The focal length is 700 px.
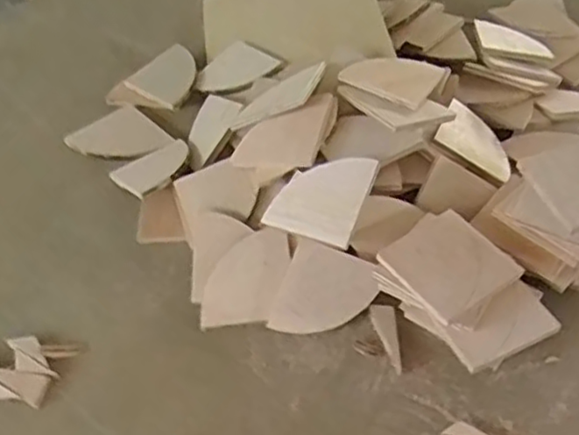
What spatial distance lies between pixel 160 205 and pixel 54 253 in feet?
0.412

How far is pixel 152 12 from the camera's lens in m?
1.043

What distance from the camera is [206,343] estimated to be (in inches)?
27.37

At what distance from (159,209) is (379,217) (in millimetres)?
246

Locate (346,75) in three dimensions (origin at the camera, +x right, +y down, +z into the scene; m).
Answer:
(0.065, -0.162, 0.802)

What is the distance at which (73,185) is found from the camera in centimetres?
84.1

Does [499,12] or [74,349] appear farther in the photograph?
[499,12]

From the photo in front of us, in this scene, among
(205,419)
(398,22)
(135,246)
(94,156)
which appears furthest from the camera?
(398,22)

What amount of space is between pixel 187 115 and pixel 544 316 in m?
0.512

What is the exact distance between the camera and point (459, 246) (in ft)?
2.223

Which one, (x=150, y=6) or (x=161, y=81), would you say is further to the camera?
(x=150, y=6)

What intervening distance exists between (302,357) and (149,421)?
0.509 feet

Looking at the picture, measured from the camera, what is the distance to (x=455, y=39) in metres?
0.954

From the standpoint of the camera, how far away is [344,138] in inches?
30.00

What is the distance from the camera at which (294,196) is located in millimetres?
729

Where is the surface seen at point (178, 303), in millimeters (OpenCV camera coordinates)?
(-114, 88, 724)

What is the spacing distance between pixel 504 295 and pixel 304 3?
0.521 metres

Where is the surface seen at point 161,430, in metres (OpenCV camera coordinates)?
(-0.116, 0.193, 0.638)

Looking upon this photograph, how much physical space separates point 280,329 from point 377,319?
0.099m

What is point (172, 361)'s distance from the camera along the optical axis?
68.4 cm

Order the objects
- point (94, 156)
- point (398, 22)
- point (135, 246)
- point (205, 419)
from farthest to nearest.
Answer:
point (398, 22), point (94, 156), point (135, 246), point (205, 419)

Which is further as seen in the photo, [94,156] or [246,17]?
[246,17]

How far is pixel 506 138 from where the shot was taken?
0.863 meters
